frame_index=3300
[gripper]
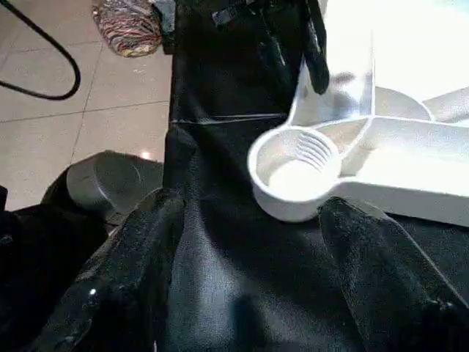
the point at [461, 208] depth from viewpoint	16.8 cm.
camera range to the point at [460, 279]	16.0 cm.
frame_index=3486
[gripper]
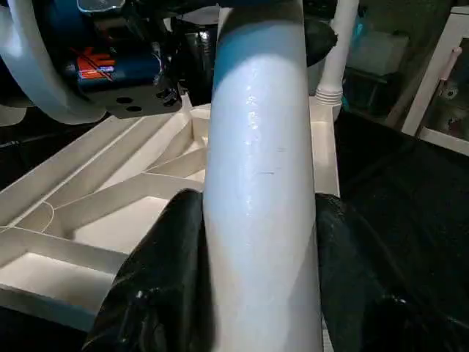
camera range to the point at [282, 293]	7.7 cm.
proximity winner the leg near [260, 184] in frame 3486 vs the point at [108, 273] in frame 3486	The leg near [260, 184] in frame 3486.
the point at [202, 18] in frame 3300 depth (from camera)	32.5 cm.
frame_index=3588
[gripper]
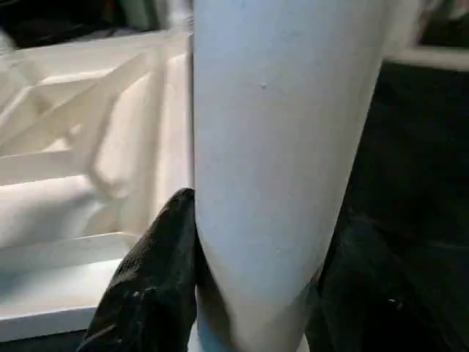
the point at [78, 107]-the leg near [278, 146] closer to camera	The leg near [278, 146].
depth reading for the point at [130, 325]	4.3 cm.
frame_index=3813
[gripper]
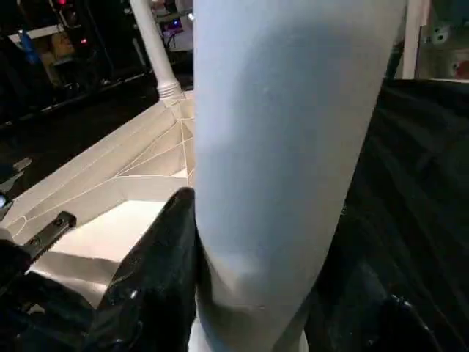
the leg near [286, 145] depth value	5.1 cm.
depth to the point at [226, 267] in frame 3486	8.1 cm.
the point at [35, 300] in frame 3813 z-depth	19.6 cm.
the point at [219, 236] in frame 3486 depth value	8.5 cm.
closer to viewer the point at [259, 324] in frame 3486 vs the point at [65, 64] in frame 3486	The point at [259, 324] in frame 3486.
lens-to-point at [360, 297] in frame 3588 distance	5.7 cm.
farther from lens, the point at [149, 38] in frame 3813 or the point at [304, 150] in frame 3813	The point at [149, 38] in frame 3813.
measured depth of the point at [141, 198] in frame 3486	34.5 cm.
